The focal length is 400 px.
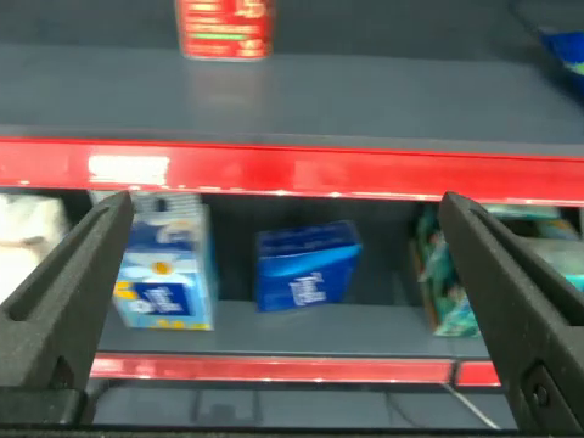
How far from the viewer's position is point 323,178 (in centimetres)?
31.6

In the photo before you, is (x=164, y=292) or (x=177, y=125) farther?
(x=164, y=292)

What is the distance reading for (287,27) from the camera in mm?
442

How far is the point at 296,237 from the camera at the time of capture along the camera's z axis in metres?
0.588

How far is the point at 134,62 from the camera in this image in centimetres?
37.6

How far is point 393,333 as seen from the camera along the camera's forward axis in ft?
2.191

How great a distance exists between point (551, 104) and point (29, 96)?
45.0cm

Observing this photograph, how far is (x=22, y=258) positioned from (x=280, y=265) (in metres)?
0.359

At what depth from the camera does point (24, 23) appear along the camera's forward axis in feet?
1.397

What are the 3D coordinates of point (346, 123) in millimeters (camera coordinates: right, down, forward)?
(42, -76, 325)

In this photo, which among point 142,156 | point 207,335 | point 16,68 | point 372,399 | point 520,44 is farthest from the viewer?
point 372,399

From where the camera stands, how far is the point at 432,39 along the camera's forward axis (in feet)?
1.459

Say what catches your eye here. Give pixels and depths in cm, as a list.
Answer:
- tub (228, 28): 36.1 cm

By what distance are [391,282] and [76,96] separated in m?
0.581

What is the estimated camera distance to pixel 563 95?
380 mm

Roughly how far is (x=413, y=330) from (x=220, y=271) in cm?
33.5

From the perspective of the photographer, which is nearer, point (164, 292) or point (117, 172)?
point (117, 172)

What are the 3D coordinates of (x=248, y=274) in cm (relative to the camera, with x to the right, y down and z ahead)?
(-7.7, 9.9, 71.3)
